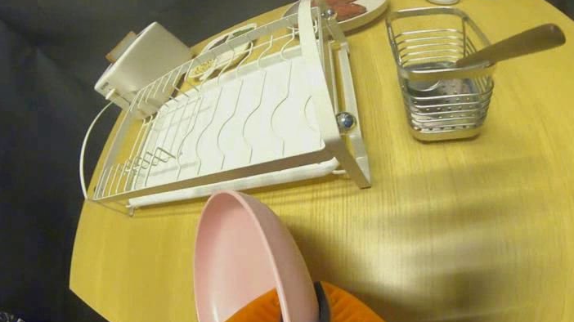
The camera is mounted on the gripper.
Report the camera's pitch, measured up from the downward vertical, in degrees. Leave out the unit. 43
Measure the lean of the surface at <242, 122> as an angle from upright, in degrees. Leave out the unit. 87
